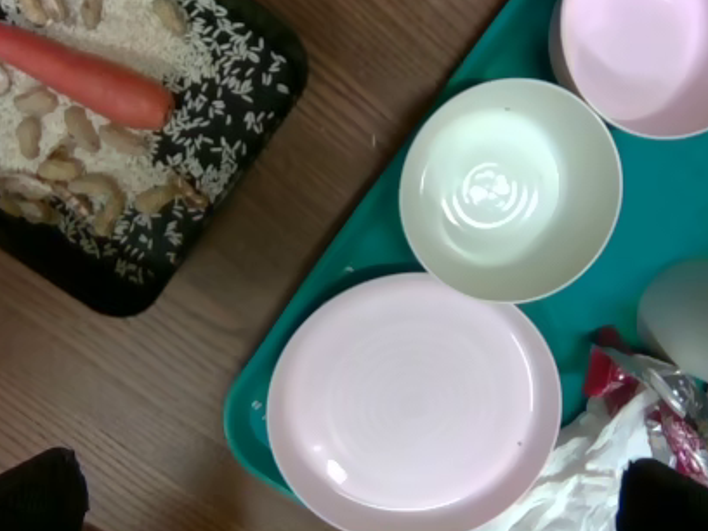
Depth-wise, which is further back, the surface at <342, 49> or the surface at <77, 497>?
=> the surface at <342, 49>
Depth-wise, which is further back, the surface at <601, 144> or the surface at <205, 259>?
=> the surface at <205, 259>
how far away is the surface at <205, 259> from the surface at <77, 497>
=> 0.265 metres
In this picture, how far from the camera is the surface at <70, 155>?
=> 0.325 metres
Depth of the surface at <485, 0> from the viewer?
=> 0.326 metres
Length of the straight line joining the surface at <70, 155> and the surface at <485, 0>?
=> 0.254 metres
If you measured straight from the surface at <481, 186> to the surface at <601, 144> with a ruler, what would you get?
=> 0.068 metres
